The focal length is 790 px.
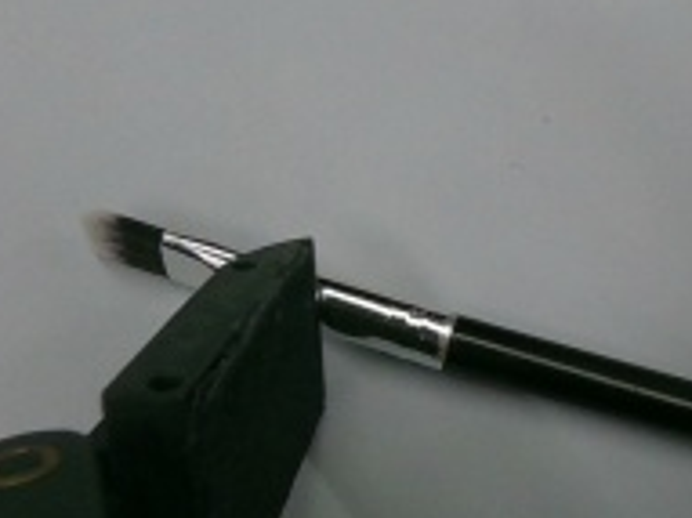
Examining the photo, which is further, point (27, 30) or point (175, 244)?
point (27, 30)

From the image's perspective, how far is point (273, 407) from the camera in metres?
0.078

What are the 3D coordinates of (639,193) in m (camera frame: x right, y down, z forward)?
(0.043, -0.010, 0.111)

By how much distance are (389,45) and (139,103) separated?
1.55 inches

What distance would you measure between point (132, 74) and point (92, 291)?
36 millimetres

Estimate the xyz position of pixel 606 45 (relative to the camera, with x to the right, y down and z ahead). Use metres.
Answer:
(0.042, -0.035, 0.122)

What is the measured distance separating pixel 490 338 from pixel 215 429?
0.047m

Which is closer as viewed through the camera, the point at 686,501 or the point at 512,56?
the point at 686,501

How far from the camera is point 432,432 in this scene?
103mm

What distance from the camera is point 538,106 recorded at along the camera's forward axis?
11.9cm

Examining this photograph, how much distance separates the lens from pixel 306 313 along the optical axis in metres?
0.088

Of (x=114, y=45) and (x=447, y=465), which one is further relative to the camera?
(x=114, y=45)

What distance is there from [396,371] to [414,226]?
0.070 feet

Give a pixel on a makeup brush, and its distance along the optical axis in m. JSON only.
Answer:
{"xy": [541, 360], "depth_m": 0.101}

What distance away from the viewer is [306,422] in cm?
9.1

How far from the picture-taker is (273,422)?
78 mm

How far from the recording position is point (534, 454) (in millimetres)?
100

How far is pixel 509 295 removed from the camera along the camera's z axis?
108 millimetres
